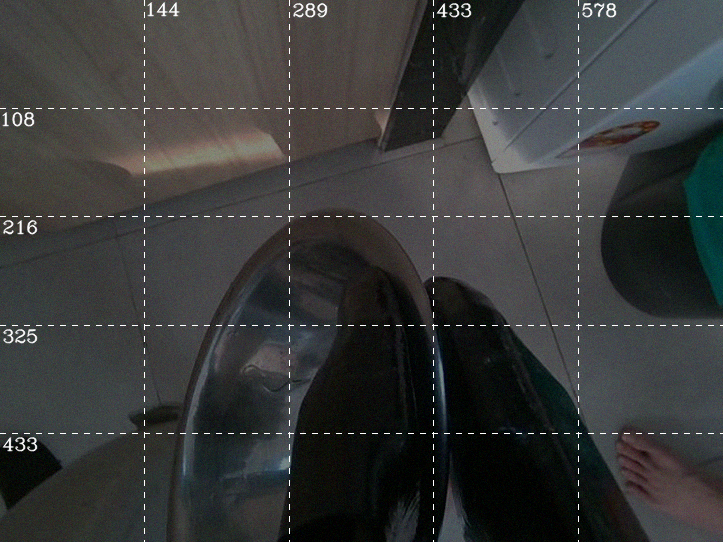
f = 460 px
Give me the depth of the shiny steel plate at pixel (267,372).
Around 6.6 in

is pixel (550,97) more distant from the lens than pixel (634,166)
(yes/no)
No

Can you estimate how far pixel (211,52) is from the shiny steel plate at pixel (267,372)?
Around 12.4 in

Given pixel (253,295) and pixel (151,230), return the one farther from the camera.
Pixel (151,230)

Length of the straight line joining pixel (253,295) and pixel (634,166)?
Around 31.7 in

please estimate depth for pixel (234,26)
Around 13.9 in

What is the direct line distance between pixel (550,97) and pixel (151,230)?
Around 22.3 in

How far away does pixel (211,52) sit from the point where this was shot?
Around 14.8 in

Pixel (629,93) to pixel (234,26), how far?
Around 14.2 in

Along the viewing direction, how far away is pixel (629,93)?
Around 16.6 in

